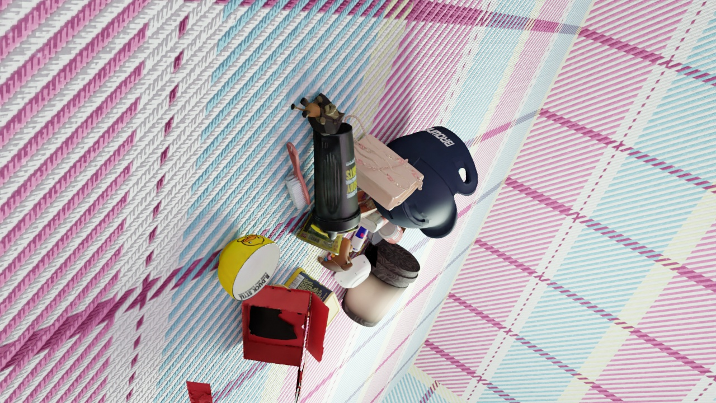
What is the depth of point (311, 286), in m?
1.170
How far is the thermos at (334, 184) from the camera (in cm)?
96.9
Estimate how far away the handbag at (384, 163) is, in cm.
103.7
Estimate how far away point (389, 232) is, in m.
1.355
